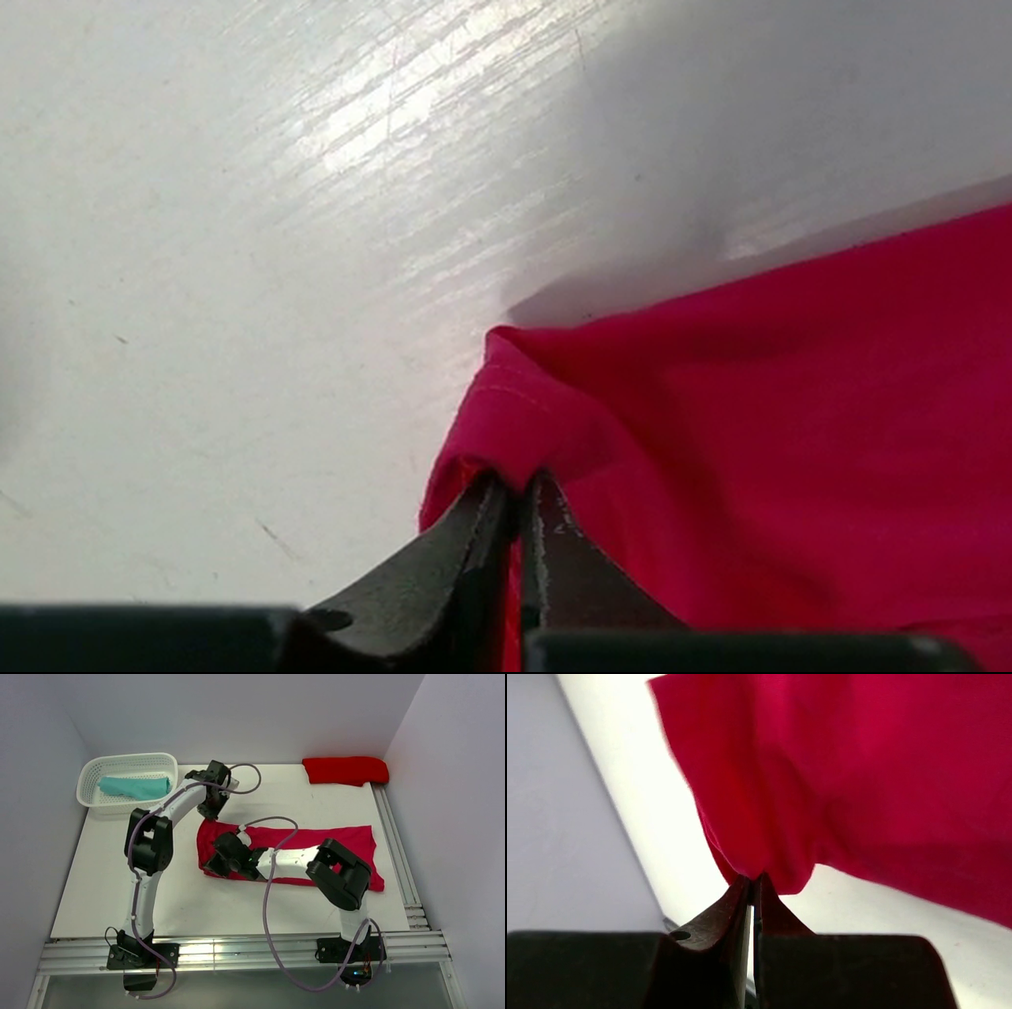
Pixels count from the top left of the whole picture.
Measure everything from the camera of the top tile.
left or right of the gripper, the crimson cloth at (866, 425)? right
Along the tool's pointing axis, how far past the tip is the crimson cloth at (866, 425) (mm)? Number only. 18
